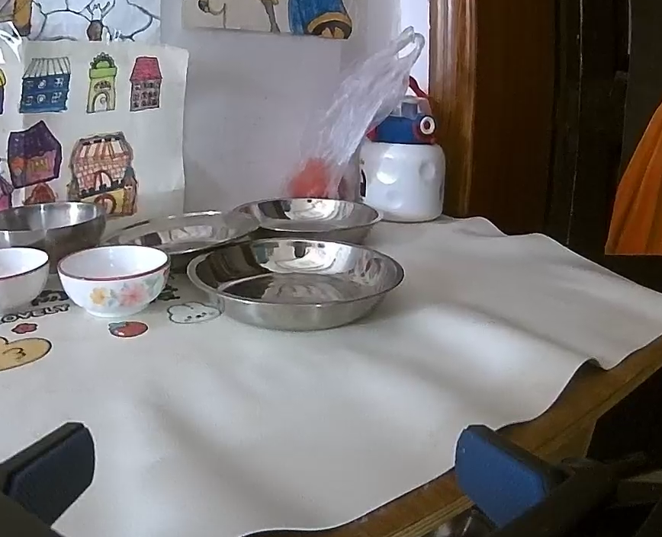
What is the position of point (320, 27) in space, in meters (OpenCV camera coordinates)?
(-0.009, -0.327, 0.715)

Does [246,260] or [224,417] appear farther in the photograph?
[246,260]

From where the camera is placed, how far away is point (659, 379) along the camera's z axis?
1.084 m

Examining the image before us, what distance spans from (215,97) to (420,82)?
0.996 feet

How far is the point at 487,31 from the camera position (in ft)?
2.317

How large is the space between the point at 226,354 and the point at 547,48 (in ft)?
2.332

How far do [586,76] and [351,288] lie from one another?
645 mm

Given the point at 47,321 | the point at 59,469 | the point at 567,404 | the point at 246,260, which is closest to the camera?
the point at 59,469

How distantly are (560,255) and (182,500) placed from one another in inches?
19.90

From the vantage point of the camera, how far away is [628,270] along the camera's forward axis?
96.8cm

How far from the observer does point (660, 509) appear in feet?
0.220

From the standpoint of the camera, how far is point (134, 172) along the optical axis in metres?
0.616

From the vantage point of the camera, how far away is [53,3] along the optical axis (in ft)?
1.653

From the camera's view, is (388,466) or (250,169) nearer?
(388,466)

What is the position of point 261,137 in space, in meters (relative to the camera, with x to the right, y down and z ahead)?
(-0.087, -0.169, 0.708)

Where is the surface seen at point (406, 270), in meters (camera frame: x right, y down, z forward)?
(0.071, 0.002, 0.533)

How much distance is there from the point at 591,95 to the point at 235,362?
2.555 ft

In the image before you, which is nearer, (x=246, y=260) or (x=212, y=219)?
(x=246, y=260)

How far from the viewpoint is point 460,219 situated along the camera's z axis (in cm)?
72.4

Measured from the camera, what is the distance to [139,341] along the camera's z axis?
36.6 cm

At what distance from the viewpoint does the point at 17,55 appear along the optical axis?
495 millimetres

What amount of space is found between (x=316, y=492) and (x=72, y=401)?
5.90 inches

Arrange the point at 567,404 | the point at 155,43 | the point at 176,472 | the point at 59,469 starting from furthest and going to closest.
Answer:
the point at 155,43 → the point at 567,404 → the point at 176,472 → the point at 59,469
